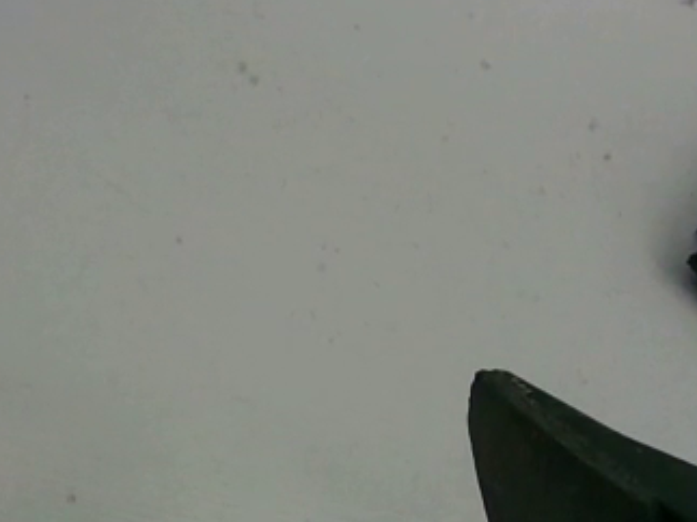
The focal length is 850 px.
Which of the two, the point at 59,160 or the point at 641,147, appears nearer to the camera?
the point at 59,160

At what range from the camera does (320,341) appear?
1.525ft

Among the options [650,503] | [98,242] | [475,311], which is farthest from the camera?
[475,311]

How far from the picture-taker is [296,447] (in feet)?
1.41

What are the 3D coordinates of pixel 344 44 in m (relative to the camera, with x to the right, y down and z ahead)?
(-0.004, -0.146, 0.578)

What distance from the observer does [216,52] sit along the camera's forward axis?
1.754 ft

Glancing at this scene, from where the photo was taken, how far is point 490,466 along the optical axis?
14.0 cm

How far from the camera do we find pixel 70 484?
14.99 inches

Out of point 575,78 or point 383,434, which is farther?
point 575,78

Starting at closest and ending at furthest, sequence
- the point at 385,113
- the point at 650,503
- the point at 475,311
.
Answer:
the point at 650,503 < the point at 475,311 < the point at 385,113

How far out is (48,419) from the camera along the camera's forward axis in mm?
390

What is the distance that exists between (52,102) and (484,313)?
0.927ft

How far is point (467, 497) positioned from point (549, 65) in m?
0.34

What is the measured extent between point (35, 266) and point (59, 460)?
0.341 ft

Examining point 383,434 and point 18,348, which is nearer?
point 18,348

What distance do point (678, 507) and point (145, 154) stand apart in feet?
1.41

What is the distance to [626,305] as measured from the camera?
0.56 m

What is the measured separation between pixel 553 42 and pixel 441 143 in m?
0.15

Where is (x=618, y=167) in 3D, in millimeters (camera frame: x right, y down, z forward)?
(186, -65, 616)

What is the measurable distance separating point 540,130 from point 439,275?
0.15 metres

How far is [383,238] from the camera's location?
1.685 feet

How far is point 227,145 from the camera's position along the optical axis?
504 mm

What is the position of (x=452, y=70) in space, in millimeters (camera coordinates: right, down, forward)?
(70, -132, 604)
